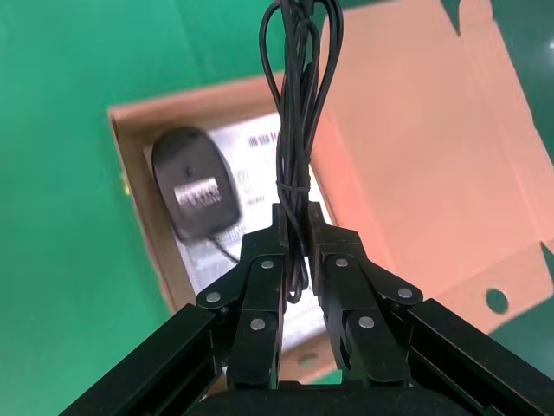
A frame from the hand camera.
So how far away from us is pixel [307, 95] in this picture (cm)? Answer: 13.9 cm
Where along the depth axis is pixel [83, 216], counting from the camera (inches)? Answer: 11.8 in
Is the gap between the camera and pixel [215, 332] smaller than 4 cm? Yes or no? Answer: no
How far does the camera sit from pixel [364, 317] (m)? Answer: 0.092 m
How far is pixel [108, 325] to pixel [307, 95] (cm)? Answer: 25.1 cm
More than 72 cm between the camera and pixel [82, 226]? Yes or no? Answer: no
